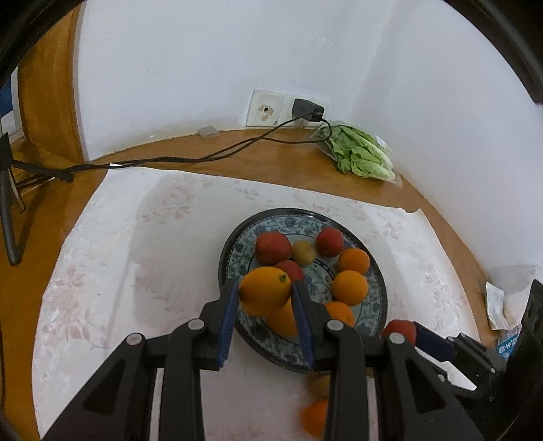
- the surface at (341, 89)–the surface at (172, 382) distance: 68.0 cm
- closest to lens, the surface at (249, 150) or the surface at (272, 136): The surface at (249, 150)
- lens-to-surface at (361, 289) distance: 16.8 cm
